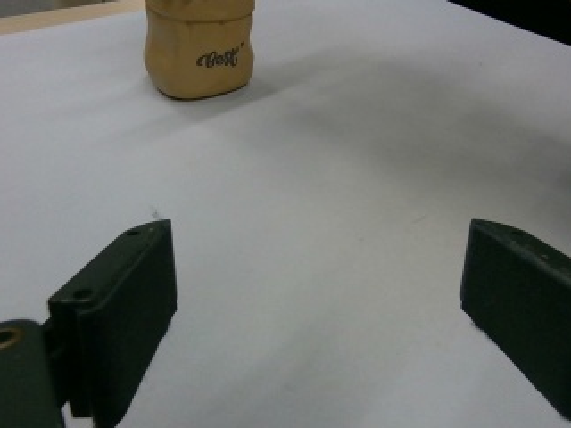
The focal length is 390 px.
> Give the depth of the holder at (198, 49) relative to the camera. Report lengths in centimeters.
27.0 cm.
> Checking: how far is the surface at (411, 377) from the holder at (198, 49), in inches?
9.5 in.
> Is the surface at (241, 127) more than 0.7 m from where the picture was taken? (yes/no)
No.
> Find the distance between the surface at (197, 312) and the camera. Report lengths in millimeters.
177 mm.
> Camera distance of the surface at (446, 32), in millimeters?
465 mm.
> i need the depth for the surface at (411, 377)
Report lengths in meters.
0.166 m.
